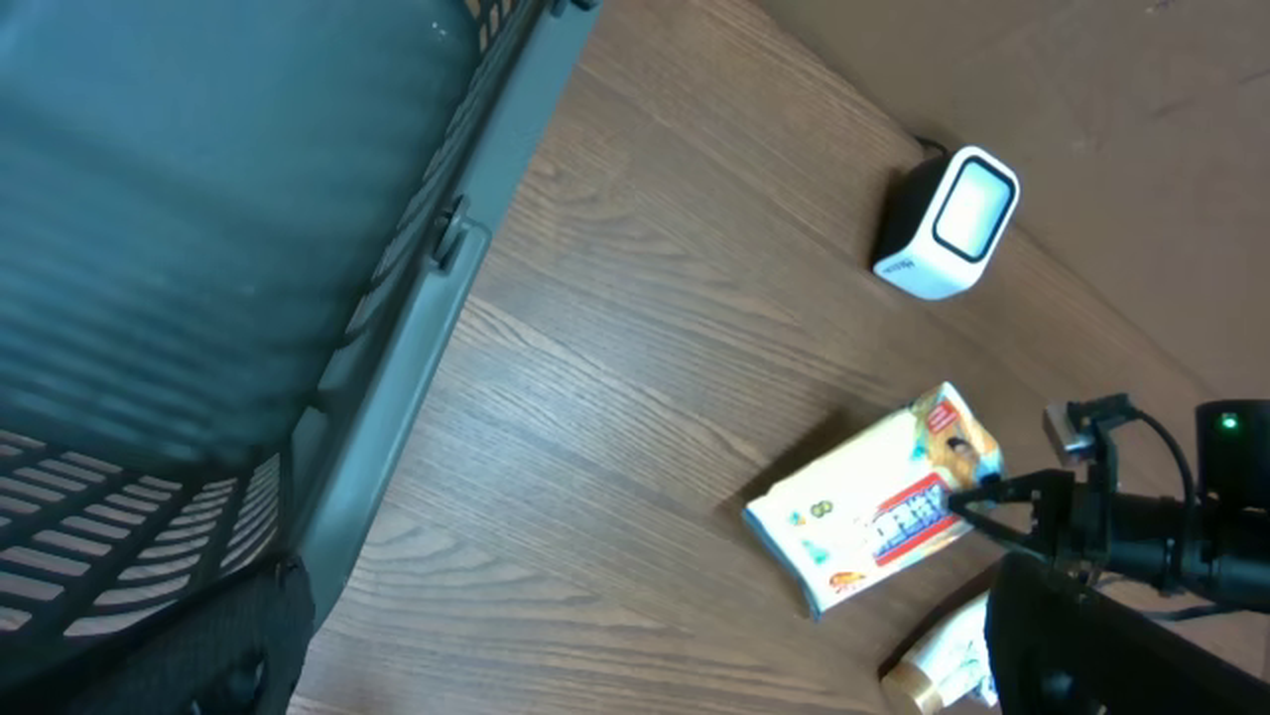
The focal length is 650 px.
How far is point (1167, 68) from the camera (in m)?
0.502
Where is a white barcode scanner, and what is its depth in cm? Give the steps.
Pixel: (955, 199)
Edge pixels: (907, 291), (979, 148)
Span in the image = √((979 − 907)² + (291 − 148)²) = 160 px
Real span ≈ 14.2 cm
Distance from the camera = focal length × real span / span in the image = 650 × 14.2 / 160 = 57.7 cm
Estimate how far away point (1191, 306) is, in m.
0.743
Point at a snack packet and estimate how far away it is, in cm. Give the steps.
Pixel: (848, 519)
Edge pixels: (781, 563), (988, 437)
Span in the image = √((988 − 781)² + (563 − 437)²) = 242 px
Real span ≈ 19.4 cm
Distance from the camera = focal length × real span / span in the image = 650 × 19.4 / 242 = 52.1 cm
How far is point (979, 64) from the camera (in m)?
0.568
